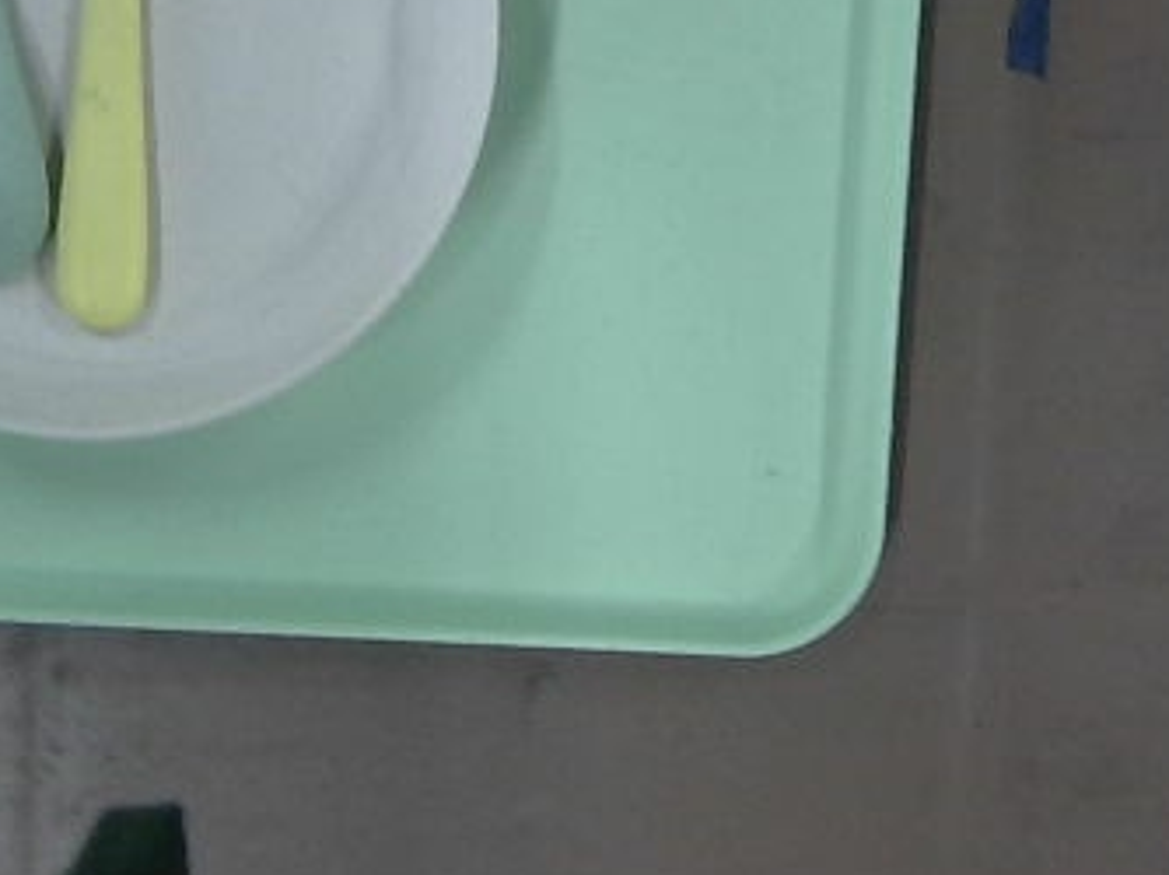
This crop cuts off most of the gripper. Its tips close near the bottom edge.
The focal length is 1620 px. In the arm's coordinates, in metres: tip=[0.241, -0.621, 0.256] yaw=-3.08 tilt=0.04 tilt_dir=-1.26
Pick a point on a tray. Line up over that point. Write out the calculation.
Tray: pixel (610, 428)
Spot straight below the gripper: (615, 425)
Gap right in the image ≈ -0.001 m
Gap up in the image ≈ -0.001 m
Image right, in the arm's axes = (cos(yaw), sin(yaw)) = (cos(-3.08), sin(-3.08)) = (-0.998, -0.062)
Image up, in the arm's axes = (-sin(yaw), cos(yaw)) = (0.062, -0.998)
Move = gap right × image right + gap up × image up = -0.001 × (-0.998, -0.062) + (-0.001) × (0.062, -0.998) = (0.001, 0.001) m
New position = tip + move = (0.241, -0.621) + (0.001, 0.001) = (0.242, -0.620) m
Length of the move = √(0.001² + 0.001²) = 0.001 m
Already lined up (within 0.02 m)? 0.001 < 0.02, so yes
